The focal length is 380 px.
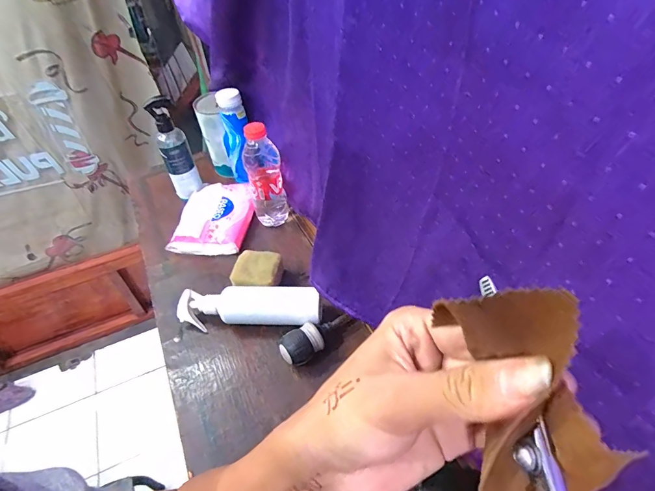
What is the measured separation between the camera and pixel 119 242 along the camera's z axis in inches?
56.60

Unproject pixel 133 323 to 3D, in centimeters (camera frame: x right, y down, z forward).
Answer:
(-86.1, 34.5, 167.2)

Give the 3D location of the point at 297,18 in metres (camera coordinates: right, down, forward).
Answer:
(-0.030, -0.222, 0.369)

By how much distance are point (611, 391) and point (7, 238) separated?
1678 millimetres

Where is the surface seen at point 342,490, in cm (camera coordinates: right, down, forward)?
(0.7, 11.9, 18.3)

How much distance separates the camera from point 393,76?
10.64 inches

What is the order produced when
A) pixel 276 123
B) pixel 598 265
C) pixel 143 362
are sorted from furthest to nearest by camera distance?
pixel 143 362
pixel 276 123
pixel 598 265

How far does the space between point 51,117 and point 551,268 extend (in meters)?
1.38

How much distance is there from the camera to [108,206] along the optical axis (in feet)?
4.45

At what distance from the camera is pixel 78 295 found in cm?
149.4

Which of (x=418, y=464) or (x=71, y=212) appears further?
(x=71, y=212)

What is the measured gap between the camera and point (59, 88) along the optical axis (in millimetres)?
1109

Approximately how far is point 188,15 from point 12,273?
4.218ft

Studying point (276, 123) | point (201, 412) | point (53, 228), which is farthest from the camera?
point (53, 228)

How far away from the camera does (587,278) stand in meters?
0.18

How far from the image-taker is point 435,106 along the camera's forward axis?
0.25 metres

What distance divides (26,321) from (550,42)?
6.224 ft

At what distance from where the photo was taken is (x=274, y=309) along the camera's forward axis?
50.0 cm

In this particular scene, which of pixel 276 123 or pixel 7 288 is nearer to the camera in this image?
pixel 276 123

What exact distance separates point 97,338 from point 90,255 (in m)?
0.45

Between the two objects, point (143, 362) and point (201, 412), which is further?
point (143, 362)

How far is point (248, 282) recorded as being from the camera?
52.6 cm

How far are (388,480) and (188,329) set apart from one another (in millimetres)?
406
